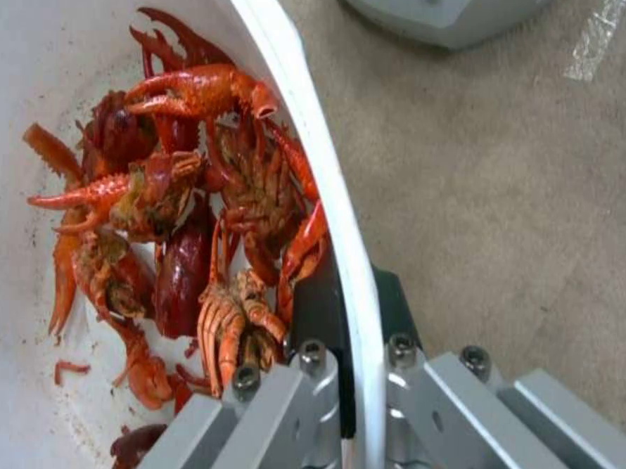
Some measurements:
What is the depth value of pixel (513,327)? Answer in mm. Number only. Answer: 664
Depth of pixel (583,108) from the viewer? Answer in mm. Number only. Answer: 613
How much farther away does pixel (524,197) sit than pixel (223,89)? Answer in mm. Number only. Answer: 491
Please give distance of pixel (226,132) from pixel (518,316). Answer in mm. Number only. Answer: 677
